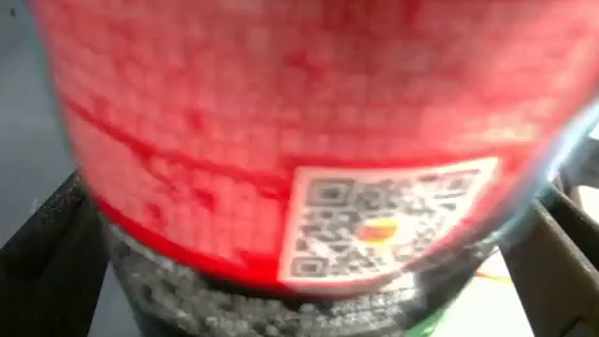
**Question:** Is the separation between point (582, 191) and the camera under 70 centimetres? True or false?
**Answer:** True.

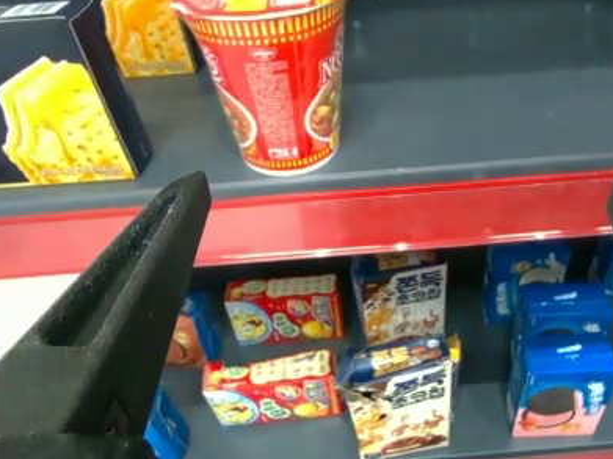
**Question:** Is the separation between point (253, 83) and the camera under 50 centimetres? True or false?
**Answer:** True.

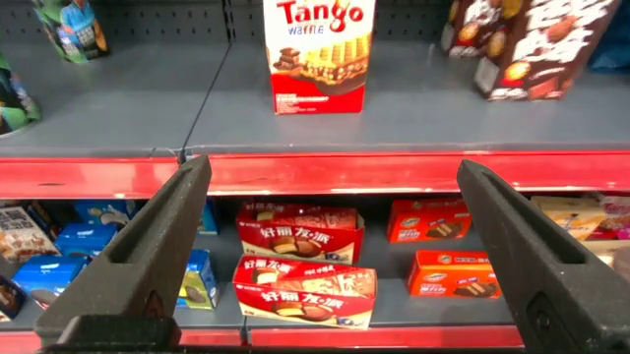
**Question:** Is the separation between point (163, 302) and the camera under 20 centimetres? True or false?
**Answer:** True.

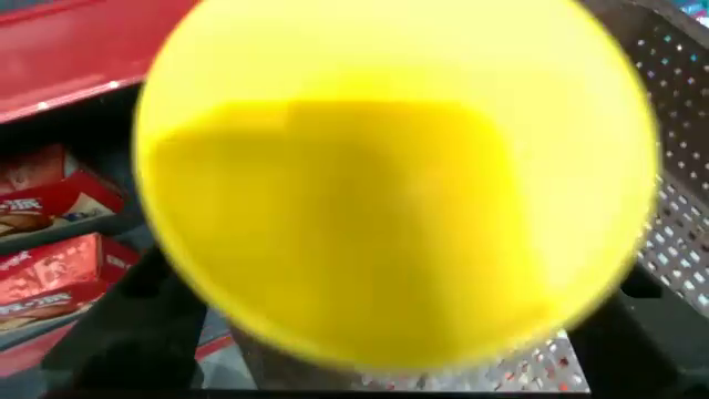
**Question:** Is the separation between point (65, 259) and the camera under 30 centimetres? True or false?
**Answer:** False.

